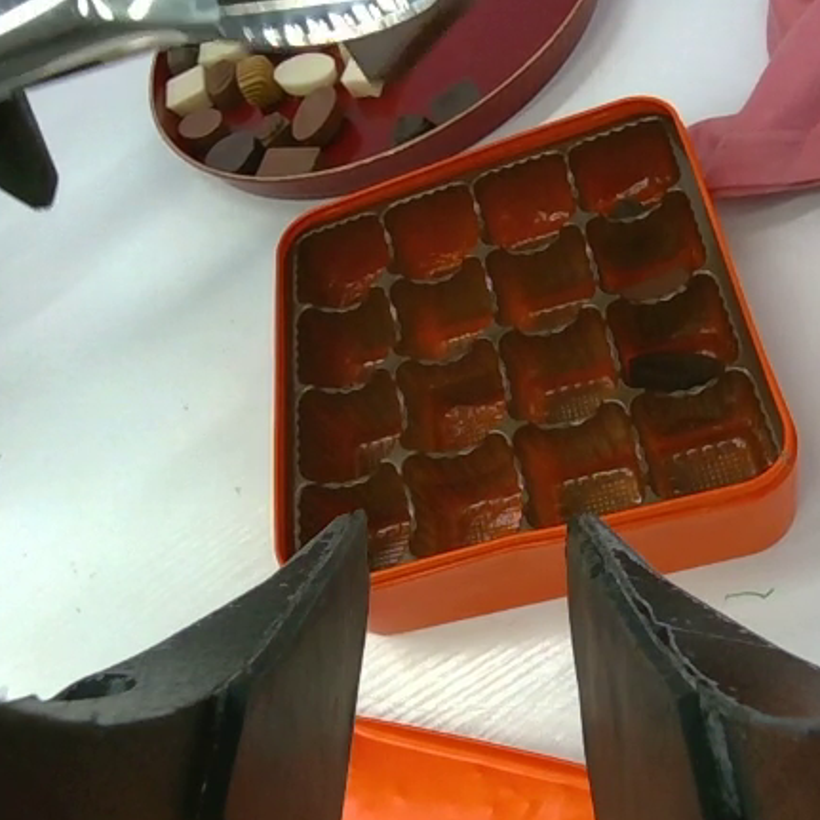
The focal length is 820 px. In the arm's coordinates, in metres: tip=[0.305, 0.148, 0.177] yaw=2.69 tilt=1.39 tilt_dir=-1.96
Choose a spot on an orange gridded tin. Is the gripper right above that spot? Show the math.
Orange gridded tin: at (526, 381)
Spot straight below the gripper: (611, 699)
Error right in the picture ≈ -0.022 m
Error up in the picture ≈ 0.124 m
Picture right, in the arm's axes = (cos(yaw), sin(yaw)) = (cos(2.69), sin(2.69)) = (-0.900, 0.436)
Picture up, in the arm's axes = (-sin(yaw), cos(yaw)) = (-0.436, -0.900)
Move = error right * picture right + error up * picture up = -0.022 * (-0.900, 0.436) + 0.124 * (-0.436, -0.900) = (-0.034, -0.121) m
Target = tip + move = (0.305, 0.148) + (-0.034, -0.121) = (0.271, 0.027) m
Distance to move = sqrt((-0.034)^2 + (-0.121)^2) = 0.126 m
Lined up (within 0.02 m)? 0.126 >= 0.02, so no
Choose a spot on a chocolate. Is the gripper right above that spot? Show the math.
Chocolate: at (318, 120)
Spot straight below the gripper: (611, 699)
Error right in the picture ≈ -0.137 m
Error up in the picture ≈ 0.319 m
Picture right, in the arm's axes = (cos(yaw), sin(yaw)) = (cos(2.69), sin(2.69)) = (-0.900, 0.436)
Picture up, in the arm's axes = (-sin(yaw), cos(yaw)) = (-0.436, -0.900)
Move = error right * picture right + error up * picture up = -0.137 * (-0.900, 0.436) + 0.319 * (-0.436, -0.900) = (-0.016, -0.347) m
Target = tip + move = (0.305, 0.148) + (-0.016, -0.347) = (0.289, -0.199) m
Distance to move = sqrt((-0.016)^2 + (-0.347)^2) = 0.347 m
Lined up (within 0.02 m)? 0.347 >= 0.02, so no
